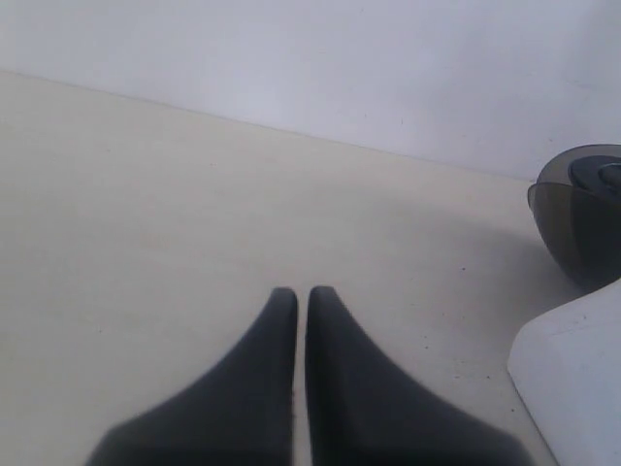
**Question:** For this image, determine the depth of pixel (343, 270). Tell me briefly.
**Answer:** Around 40.1 centimetres.

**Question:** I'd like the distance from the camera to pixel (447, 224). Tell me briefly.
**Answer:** Maybe 50.9 centimetres.

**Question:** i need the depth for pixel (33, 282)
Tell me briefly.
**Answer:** Looks like 32.2 centimetres.

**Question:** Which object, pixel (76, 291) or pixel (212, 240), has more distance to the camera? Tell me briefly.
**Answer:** Pixel (212, 240), by depth.

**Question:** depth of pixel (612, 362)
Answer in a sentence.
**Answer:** I'd estimate 24.3 centimetres.

